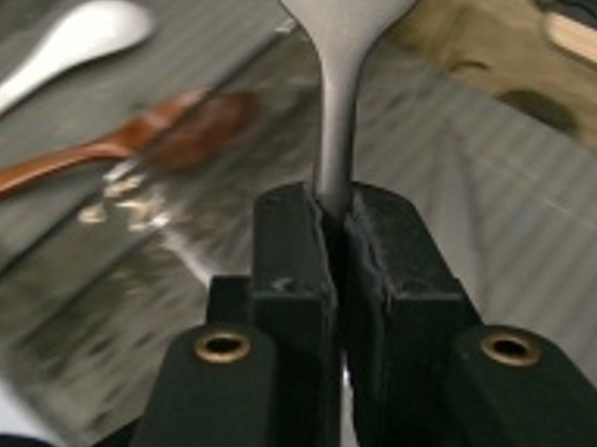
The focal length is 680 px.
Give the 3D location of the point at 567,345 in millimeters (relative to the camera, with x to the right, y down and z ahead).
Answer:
(101, 46, 266)

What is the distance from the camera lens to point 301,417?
2.95 inches

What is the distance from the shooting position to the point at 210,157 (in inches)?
10.33

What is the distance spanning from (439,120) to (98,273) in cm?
17.4

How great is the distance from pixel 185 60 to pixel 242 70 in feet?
0.38

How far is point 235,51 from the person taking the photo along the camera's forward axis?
1.155 feet

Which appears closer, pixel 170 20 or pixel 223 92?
pixel 223 92

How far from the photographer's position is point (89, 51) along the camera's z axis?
339mm

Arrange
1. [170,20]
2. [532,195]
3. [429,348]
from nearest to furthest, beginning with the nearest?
[429,348], [532,195], [170,20]

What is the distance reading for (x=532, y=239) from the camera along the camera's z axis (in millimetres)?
290

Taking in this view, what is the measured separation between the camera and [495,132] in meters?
0.32

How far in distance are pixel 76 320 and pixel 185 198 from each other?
0.06 meters

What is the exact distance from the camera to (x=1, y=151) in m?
0.32

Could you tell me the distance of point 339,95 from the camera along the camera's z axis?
0.08 meters

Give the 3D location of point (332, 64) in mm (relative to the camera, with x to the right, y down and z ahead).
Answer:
(4, -20, 83)

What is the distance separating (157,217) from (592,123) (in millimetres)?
199

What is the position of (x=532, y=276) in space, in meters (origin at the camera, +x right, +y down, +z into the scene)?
(0.094, 0.021, 0.281)

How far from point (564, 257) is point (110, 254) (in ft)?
0.59

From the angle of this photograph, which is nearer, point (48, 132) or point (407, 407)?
point (407, 407)

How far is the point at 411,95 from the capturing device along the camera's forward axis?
328 mm

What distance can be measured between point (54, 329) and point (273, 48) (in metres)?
0.13

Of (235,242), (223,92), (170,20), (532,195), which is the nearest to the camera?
(223,92)
